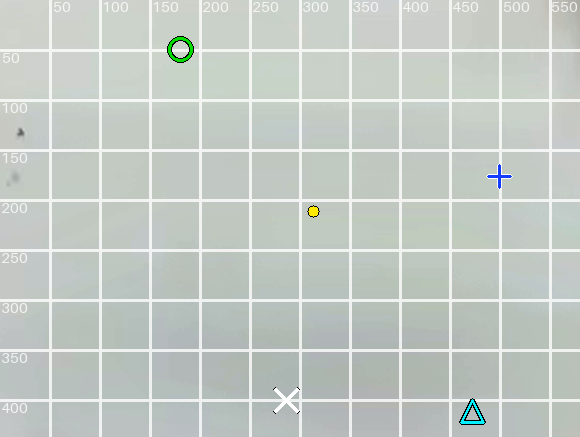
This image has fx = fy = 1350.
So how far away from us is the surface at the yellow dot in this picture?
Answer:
70.5 cm or so.
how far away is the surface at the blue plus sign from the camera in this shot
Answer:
Roughly 71.5 cm from the viewpoint.
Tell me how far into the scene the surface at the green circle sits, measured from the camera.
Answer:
Its depth is about 75.6 cm.
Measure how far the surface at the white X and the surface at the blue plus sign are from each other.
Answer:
Straight line: 16.9 cm.
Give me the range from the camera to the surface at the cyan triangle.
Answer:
Estimated at 65.0 cm.
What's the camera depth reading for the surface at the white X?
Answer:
It's roughly 65.4 cm from the lens.
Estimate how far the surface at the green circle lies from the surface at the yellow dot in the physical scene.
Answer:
Best guess: 12.5 cm.
